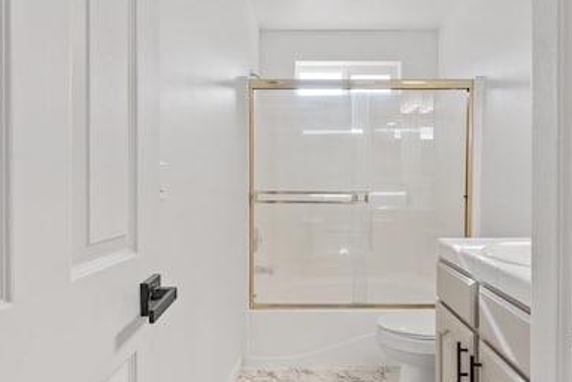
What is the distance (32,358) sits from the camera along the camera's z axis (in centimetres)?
50

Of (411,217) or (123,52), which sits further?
(411,217)

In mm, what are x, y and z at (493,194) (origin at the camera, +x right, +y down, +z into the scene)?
(1213, 22, 2598)

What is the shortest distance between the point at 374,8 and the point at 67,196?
10.1 ft

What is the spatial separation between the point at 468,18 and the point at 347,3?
814 mm

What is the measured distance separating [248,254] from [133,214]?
7.36ft

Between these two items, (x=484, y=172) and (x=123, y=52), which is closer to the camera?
(x=123, y=52)

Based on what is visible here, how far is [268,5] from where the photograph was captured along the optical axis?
3194mm

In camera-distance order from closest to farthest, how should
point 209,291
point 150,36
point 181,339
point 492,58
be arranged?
1. point 150,36
2. point 181,339
3. point 209,291
4. point 492,58

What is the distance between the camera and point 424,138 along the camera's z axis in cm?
304

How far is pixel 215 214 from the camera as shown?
2206mm

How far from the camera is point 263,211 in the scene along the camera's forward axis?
3.09 metres

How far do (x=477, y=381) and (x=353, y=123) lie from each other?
6.73ft

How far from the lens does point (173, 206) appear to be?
61.6 inches

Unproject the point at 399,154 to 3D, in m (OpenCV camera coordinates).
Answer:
(0.77, -0.25, 3.06)

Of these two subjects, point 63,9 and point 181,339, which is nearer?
point 63,9

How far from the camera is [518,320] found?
1.01 m

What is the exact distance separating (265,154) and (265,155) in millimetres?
10

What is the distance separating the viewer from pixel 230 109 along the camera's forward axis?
259cm

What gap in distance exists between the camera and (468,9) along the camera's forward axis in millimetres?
2890

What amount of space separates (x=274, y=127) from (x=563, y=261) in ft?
8.28

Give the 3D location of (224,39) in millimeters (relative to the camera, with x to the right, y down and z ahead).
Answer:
(-307, -775, 2372)

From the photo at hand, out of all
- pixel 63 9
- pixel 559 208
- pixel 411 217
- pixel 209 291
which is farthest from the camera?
pixel 411 217
